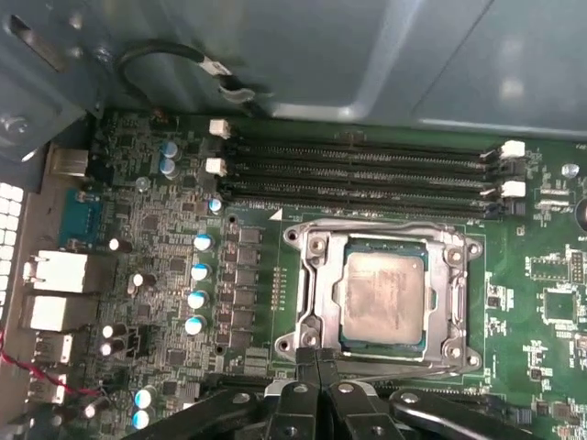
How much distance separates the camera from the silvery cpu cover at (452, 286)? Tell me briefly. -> Measured from the camera, the silvery cpu cover at (452, 286) is 18.0 centimetres away.
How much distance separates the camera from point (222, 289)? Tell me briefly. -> Measured from the camera, point (222, 289) is 18.5 centimetres away.
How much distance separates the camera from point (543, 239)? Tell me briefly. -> Measured from the camera, point (543, 239) is 18.9 centimetres away.
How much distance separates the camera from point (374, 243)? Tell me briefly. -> Measured from the camera, point (374, 243) is 18.7 centimetres away.
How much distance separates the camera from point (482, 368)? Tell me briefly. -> Measured from the camera, point (482, 368) is 18.0 centimetres away.
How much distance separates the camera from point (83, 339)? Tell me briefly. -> Measured from the camera, point (83, 339) is 17.3 centimetres away.
